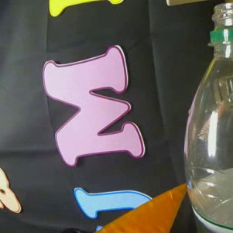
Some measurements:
Operator: So how much further back is pixel (138,162) than pixel (160,217), then, in millimeters?
Robot: 626
Operator: So how far away from us is pixel (150,134) in this picture, in millimeters?
Robot: 723
Operator: Give an estimate of the distance between pixel (160,217) and pixel (138,162). Report lengths in millimeters.
Robot: 635
